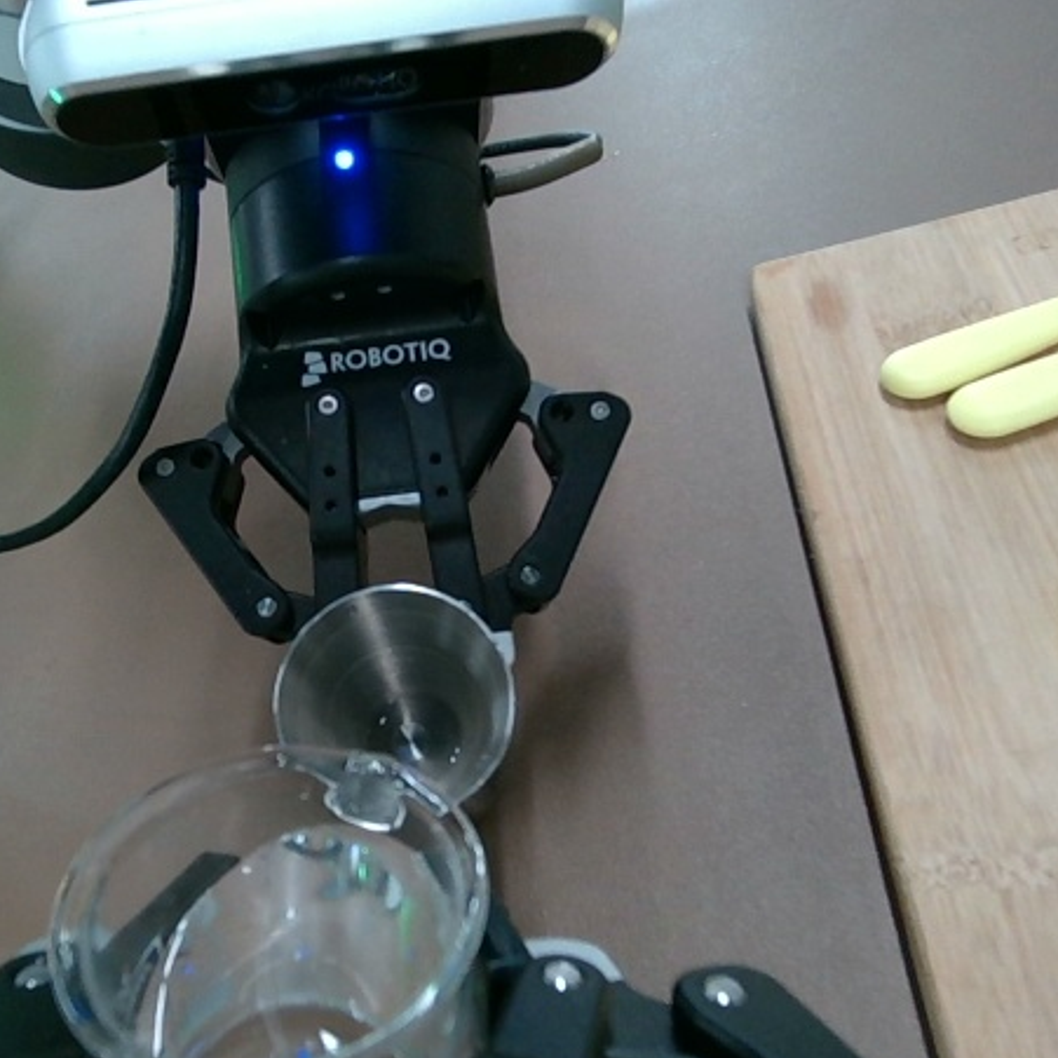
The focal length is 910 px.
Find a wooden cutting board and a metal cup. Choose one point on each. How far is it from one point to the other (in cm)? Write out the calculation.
Wooden cutting board: at (946, 538), depth: about 26.0 cm
Metal cup: at (395, 672), depth: about 19.3 cm
Offset across the image: about 16.2 cm
Depth offset = 26.0 - 19.3 = 6.7 cm
Straight-line distance = sqrt(offset across the image^2 + depth offset^2) = sqrt(16.2^2 + 6.7^2) = 17.5 cm
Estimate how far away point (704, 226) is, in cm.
40.7
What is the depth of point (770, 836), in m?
0.249
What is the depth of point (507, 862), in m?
0.272
